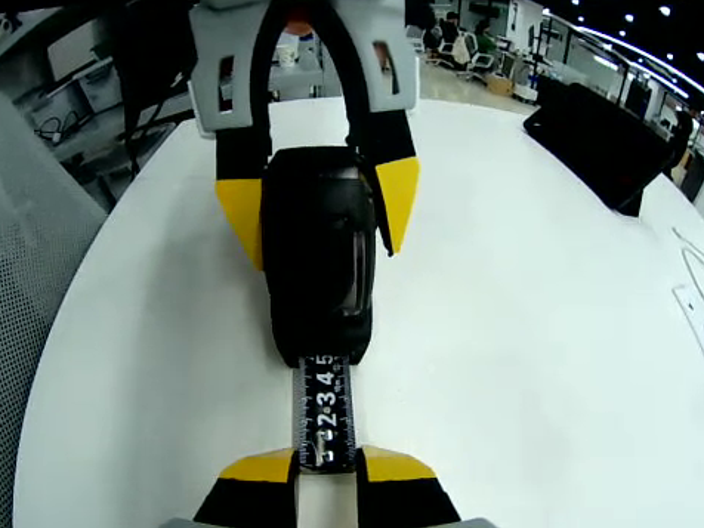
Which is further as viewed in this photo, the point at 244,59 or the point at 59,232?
the point at 59,232

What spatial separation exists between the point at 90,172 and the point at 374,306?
1604 mm

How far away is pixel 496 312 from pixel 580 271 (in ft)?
0.35

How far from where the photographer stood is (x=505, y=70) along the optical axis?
11.954 ft

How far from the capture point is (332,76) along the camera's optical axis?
32.31 inches

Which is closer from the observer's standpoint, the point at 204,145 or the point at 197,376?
the point at 197,376

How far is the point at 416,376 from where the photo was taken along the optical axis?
145 millimetres

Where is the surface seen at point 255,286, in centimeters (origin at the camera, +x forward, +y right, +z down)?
(18.2, -5.8, 1.3)

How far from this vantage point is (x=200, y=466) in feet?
0.35

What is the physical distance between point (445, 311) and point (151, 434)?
0.17 metres

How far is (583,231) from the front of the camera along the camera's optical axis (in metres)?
0.25

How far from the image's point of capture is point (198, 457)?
10.9cm

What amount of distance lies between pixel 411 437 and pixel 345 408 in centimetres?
3.4

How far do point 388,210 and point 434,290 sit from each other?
67 millimetres

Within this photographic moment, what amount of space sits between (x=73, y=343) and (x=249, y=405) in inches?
5.47

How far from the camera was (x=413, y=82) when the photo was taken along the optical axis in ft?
0.40

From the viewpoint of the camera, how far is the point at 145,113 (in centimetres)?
78.9

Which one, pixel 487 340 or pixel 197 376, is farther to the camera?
pixel 487 340

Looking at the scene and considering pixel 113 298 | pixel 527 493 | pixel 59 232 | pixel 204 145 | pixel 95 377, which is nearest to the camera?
pixel 527 493

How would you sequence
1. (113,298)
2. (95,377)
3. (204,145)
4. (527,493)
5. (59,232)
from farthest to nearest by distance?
(204,145) → (59,232) → (113,298) → (95,377) → (527,493)

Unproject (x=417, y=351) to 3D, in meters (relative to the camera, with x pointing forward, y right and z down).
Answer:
(0.155, 0.035, 0.044)

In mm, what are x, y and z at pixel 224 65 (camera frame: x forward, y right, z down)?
(108, -51, -88)

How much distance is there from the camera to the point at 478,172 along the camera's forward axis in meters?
0.30
